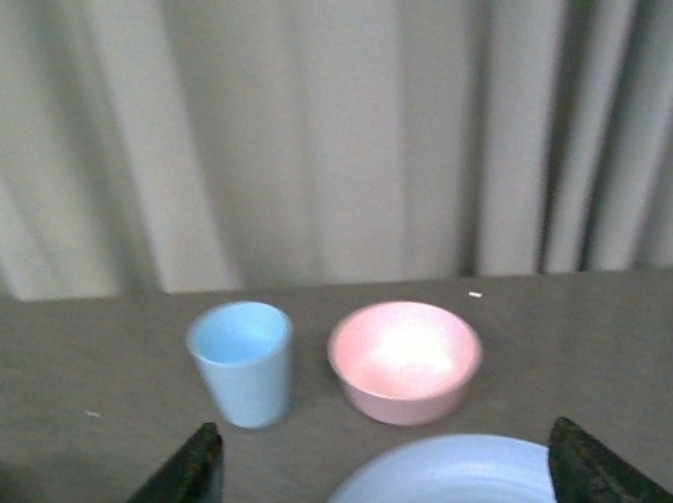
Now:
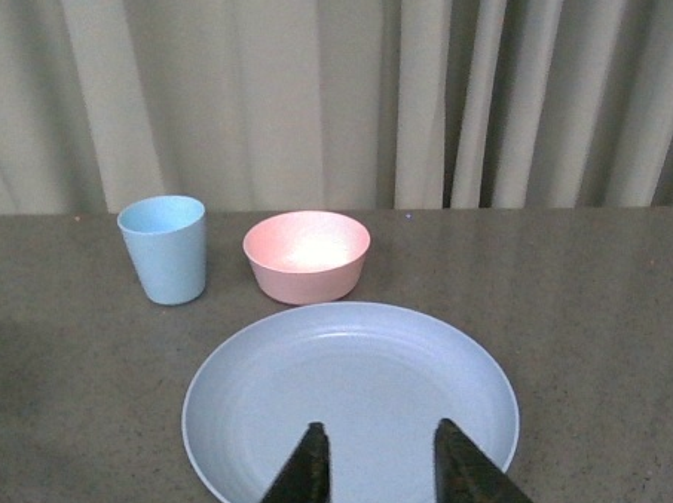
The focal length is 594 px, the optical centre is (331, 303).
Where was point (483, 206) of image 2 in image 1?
[584, 269]
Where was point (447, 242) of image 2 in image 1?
[551, 322]
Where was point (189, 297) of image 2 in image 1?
[273, 419]
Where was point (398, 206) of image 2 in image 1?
[486, 272]
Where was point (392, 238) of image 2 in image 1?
[486, 318]
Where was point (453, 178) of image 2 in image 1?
[549, 240]
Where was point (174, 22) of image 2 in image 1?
[233, 90]
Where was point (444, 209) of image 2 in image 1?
[540, 275]
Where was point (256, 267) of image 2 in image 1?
[350, 388]
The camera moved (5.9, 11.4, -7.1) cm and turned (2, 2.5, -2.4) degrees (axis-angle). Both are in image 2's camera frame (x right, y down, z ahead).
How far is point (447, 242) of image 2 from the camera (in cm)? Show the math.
In image 1: (551, 322)
Lens distortion: small
Without the rotation = (551, 322) rotated by (-2, -2.5, 2.4) degrees = (521, 351)
Disparity in y = 351 - 242 = 109 px
Pixels from centre = 351 - 303 = 48 px
Depth = (focal length * move down - pixels from centre * move ahead) / disparity = (594 * 11.4 - 48 * (-7.1)) / 109 = (6771.6 - (-340.8)) / 109 = 7112.4 / 109 = 65.3 cm
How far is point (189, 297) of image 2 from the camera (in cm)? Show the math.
In image 1: (273, 419)
Lens distortion: small
Without the rotation = (273, 419) rotated by (-2, -2.5, 2.4) degrees = (241, 438)
Disparity in y = 438 - 297 = 141 px
Pixels from centre = 438 - 303 = 135 px
Depth = (focal length * move down - pixels from centre * move ahead) / disparity = (594 * 11.4 - 135 * (-7.1)) / 141 = (6771.6 - (-958.5)) / 141 = 7730.1 / 141 = 54.8 cm
